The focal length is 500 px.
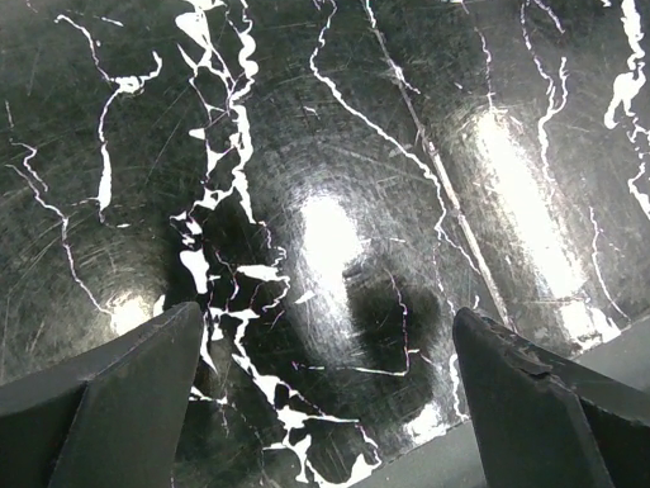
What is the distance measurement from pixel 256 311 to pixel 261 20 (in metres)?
0.093

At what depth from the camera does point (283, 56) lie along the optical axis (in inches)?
6.29

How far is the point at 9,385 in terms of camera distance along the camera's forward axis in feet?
0.282

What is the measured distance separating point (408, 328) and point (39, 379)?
0.362ft

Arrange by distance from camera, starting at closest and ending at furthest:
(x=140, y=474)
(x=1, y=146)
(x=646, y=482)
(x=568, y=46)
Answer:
(x=646, y=482)
(x=140, y=474)
(x=1, y=146)
(x=568, y=46)

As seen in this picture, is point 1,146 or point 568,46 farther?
point 568,46

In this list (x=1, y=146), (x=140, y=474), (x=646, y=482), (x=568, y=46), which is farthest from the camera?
(x=568, y=46)

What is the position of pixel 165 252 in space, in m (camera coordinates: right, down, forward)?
(-0.050, 0.003, 0.156)

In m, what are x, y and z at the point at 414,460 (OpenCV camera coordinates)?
(0.031, 0.075, 0.167)

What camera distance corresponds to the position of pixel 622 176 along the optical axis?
0.571 feet

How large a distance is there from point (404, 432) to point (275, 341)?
54 mm

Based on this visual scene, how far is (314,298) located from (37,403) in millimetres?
96

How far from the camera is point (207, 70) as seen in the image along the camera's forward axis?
0.157 m

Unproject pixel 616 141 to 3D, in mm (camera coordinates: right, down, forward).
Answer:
(104, -37, 174)

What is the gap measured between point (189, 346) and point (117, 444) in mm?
49

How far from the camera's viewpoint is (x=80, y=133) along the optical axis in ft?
0.500

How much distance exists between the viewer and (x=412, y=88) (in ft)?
0.541

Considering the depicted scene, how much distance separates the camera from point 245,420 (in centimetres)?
15.9

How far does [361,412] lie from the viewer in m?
0.163

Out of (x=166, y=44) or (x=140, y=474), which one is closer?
(x=140, y=474)

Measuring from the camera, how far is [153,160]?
0.155 meters

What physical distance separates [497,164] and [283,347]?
0.312 feet
